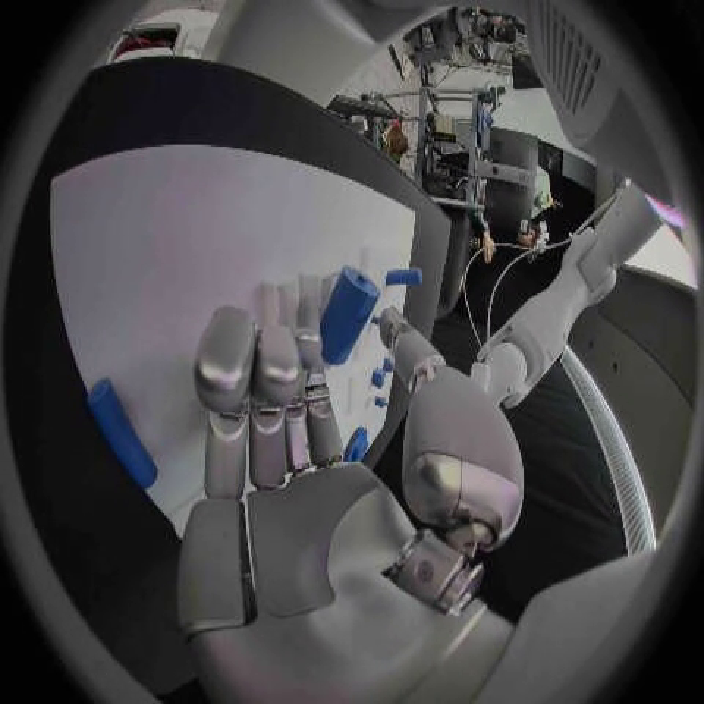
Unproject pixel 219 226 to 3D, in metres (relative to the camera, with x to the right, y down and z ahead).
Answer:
(-0.067, -0.053, 0.084)

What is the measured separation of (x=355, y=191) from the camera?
158mm

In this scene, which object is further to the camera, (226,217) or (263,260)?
(263,260)

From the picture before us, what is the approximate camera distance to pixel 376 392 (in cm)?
34.2

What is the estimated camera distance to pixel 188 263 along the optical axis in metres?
0.076

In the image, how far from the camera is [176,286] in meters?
0.075

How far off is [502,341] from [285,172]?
409 millimetres

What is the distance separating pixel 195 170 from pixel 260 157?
0.038 meters

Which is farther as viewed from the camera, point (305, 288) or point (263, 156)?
point (305, 288)

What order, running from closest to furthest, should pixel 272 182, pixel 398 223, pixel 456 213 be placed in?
pixel 272 182 → pixel 398 223 → pixel 456 213

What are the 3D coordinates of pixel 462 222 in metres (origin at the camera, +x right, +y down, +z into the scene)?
(0.766, -0.682, 1.068)

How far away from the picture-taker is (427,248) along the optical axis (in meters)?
0.387

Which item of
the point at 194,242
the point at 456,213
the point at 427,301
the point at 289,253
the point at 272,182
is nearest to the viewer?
the point at 194,242

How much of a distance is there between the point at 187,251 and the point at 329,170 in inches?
4.51

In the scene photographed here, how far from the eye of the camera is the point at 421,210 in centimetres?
30.8

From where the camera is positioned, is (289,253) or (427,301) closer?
(289,253)

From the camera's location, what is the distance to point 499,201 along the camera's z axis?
2.733 feet

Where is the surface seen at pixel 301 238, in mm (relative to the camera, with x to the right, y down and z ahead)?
(-32, -64, 129)

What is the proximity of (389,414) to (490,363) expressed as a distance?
11.15 inches

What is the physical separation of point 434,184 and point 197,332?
1443 mm

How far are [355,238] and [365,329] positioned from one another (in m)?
0.088

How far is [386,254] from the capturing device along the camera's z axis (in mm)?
234

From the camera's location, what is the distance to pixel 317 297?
0.159m
